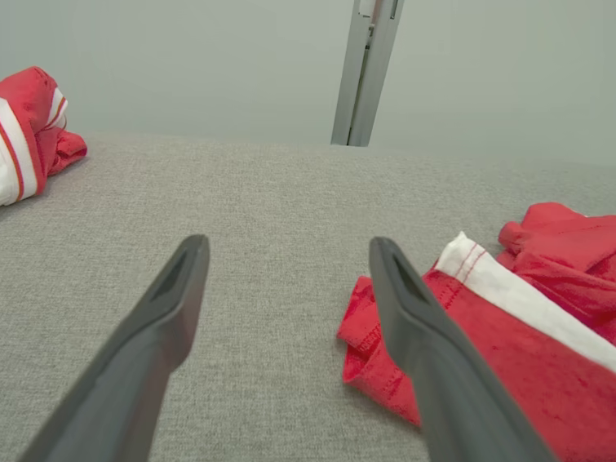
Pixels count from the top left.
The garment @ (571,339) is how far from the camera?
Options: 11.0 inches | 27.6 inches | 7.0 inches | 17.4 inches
7.0 inches
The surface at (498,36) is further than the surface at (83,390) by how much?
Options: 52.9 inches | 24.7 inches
24.7 inches
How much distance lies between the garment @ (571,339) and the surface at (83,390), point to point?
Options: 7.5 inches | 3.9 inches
7.5 inches
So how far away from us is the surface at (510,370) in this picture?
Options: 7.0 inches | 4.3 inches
7.0 inches
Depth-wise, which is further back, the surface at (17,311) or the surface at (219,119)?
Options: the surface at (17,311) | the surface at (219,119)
the surface at (219,119)
